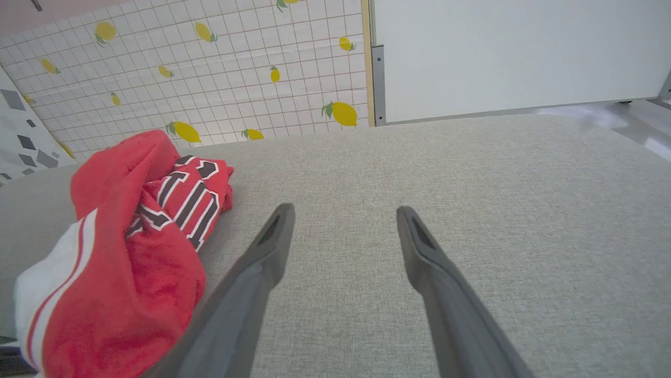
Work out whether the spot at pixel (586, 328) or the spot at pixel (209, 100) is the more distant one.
The spot at pixel (209, 100)
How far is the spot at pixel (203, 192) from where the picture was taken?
21.4 centimetres
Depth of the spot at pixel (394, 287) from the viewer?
17.5 centimetres
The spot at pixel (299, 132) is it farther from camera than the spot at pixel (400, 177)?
Yes
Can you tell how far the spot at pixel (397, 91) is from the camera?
102.0 centimetres
